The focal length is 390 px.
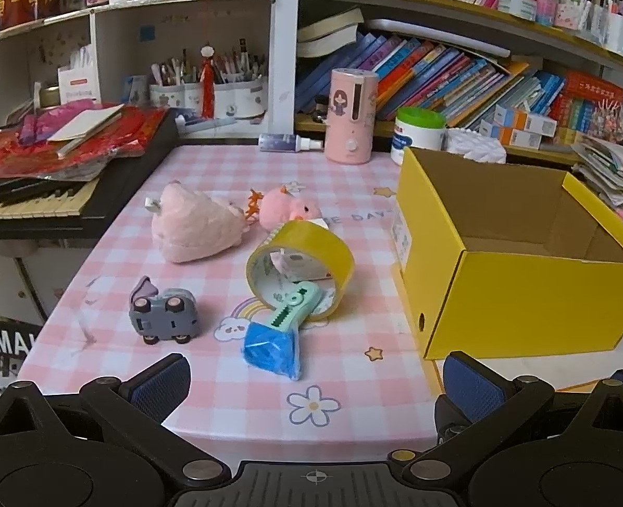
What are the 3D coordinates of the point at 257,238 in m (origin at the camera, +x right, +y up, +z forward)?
(-0.064, 0.018, 0.463)

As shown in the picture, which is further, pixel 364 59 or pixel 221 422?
pixel 364 59

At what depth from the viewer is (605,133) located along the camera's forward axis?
733 mm

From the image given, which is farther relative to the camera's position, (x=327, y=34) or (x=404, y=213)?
(x=327, y=34)

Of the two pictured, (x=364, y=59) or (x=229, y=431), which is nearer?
(x=229, y=431)

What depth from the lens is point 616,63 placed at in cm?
64.4

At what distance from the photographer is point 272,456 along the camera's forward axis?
0.257m

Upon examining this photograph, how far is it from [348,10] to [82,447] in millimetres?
798

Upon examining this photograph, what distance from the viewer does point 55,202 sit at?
1.625ft

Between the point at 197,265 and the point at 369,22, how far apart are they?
590 millimetres

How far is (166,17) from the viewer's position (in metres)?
0.820

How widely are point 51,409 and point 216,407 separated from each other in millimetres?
218

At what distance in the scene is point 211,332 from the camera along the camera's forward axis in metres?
0.337

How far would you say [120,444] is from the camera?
0.069 metres

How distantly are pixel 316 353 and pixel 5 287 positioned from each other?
1201mm

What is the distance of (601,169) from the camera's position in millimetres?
641

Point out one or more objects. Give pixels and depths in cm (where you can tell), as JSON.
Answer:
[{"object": "small pink plush", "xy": [288, 210]}, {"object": "pink cylinder", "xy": [351, 116], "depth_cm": 62.2}, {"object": "large pink plush", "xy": [192, 226], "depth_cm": 38.2}, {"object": "yellow cardboard box", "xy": [515, 288], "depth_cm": 27.3}, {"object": "pink checked table", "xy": [198, 372]}, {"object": "grey toy car", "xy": [163, 317], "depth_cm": 30.7}]

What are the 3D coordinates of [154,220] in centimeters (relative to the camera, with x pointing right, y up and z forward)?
(-16.3, 3.5, 38.3)
